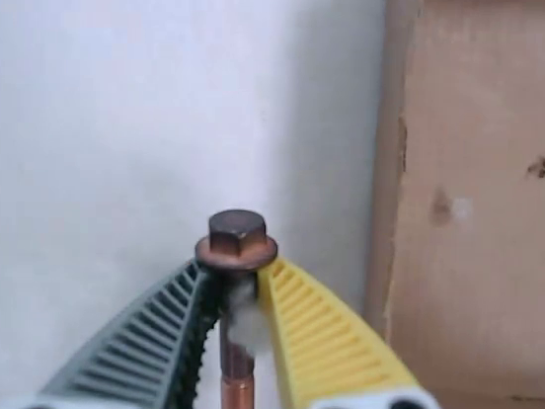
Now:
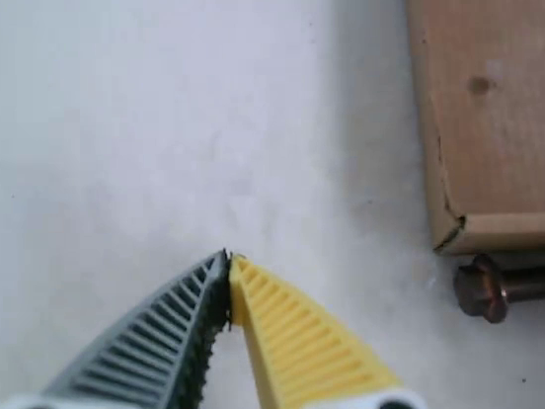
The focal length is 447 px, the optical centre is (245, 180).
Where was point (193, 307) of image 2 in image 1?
on the gripper
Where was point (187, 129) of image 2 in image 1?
[106, 241]
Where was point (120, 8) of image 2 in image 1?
[15, 59]
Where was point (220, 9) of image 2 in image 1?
[150, 77]
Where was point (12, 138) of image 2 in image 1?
out of view
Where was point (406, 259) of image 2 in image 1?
hidden
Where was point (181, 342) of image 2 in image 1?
on the gripper
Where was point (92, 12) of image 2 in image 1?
out of view
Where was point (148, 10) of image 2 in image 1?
[53, 67]
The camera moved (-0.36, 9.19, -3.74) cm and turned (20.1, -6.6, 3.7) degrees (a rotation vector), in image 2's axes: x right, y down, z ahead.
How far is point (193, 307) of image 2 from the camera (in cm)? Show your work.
Same point in image 1: it moves with the camera, so can't triangulate
Depth ≈ 10.9 cm
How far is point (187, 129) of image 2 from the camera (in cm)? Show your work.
Same point in image 1: (106, 241)
Lens distortion: small
Corrected for the turn = (106, 241) rotated by (-20.1, 6.6, -3.7) degrees = (158, 420)
Shift in y = 420 − 129 = 291 px
Pixels from centre = 420 − 180 = 240 px
Depth = (focal length × move down − pixels from centre × move ahead) ÷ shift = (447 × 9.19 − 240 × (-3.74)) ÷ 291 = (4107.93 − (-897.6)) ÷ 291 = 5005.53 ÷ 291 = 17.2 cm
